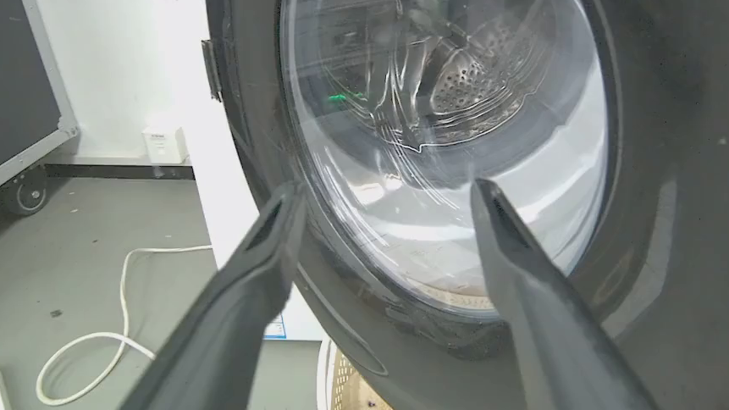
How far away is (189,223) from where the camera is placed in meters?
1.029

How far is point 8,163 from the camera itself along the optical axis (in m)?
0.955

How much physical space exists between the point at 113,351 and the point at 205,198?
0.374 m

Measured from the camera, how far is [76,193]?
46.07 inches

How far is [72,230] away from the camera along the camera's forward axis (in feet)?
3.382

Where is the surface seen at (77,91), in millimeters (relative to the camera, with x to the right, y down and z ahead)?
(-741, -292, 1094)

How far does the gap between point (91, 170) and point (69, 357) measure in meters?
0.674

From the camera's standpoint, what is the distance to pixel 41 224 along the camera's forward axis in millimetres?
1063

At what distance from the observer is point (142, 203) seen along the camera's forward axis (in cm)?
111.5

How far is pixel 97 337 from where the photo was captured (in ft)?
2.484

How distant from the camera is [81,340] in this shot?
75.5 cm

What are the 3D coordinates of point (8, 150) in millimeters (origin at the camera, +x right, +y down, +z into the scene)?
(-792, -122, 956)

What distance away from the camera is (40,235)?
1021mm

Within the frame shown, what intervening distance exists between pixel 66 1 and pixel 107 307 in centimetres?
71.6

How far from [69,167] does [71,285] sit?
511 millimetres

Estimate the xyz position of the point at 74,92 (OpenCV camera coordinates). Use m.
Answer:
(-0.750, -0.290, 1.095)

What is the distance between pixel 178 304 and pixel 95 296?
17.7 centimetres

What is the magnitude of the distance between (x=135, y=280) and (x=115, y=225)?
0.235 m
